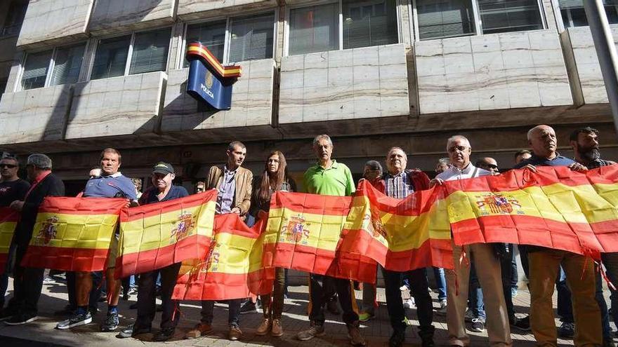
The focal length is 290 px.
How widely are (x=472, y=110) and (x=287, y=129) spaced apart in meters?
4.41

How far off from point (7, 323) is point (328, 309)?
4.02 metres

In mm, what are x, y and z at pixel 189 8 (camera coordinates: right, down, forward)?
(-3680, -5072, 9062)

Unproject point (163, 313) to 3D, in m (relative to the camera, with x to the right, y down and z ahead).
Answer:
(-1.56, 1.50, 3.17)

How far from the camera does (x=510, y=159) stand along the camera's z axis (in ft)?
24.0

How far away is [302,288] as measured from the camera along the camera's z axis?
644 cm

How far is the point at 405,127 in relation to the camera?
24.6 ft

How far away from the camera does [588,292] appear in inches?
99.8

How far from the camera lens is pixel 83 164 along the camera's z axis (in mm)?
9992

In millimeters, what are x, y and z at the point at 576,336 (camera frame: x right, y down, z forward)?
(2321, 1418, 2555)

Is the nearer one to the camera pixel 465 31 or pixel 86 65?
pixel 465 31

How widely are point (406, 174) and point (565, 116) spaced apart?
5882 millimetres

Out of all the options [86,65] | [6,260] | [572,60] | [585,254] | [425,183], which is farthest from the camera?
[86,65]

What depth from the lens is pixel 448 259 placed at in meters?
2.75

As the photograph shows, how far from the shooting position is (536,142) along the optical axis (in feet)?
10.3

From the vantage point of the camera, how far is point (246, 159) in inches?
336

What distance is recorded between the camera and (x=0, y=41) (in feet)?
39.5

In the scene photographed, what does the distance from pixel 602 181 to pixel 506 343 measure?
1833 millimetres

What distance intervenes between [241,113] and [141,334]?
227 inches

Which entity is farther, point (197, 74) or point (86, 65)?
point (86, 65)

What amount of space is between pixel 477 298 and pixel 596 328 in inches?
50.7

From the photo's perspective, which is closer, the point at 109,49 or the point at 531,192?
the point at 531,192

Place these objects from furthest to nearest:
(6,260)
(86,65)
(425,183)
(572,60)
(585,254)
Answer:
(86,65)
(572,60)
(6,260)
(425,183)
(585,254)
